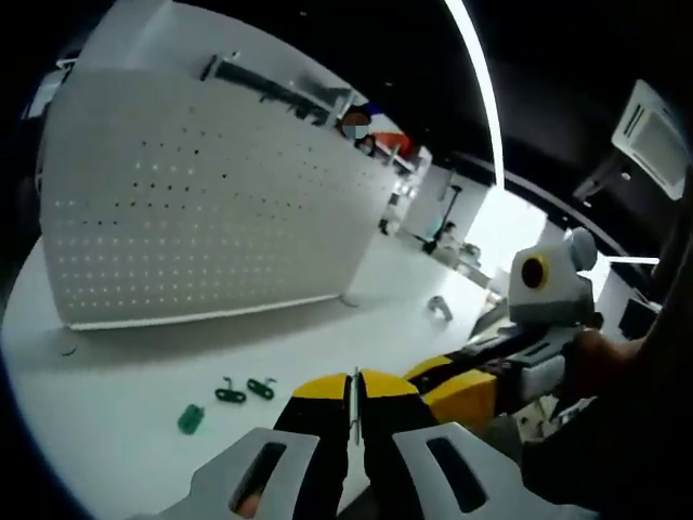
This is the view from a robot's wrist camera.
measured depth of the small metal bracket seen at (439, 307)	84.1 centimetres
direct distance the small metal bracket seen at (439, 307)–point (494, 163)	457.8 centimetres
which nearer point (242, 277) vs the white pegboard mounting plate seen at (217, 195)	The white pegboard mounting plate seen at (217, 195)
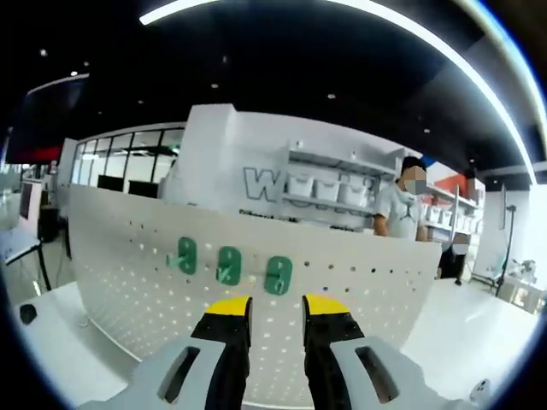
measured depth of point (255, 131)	265.1 centimetres
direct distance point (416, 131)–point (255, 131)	266.7 centimetres
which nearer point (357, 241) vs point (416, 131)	Point (357, 241)
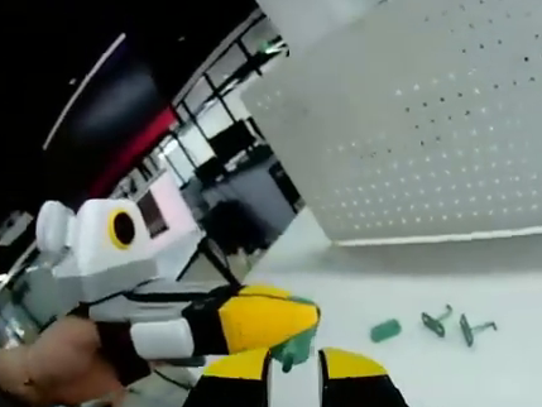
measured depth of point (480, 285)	26.7 centimetres
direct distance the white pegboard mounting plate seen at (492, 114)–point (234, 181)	253.4 centimetres
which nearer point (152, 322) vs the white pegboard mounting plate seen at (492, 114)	Point (152, 322)
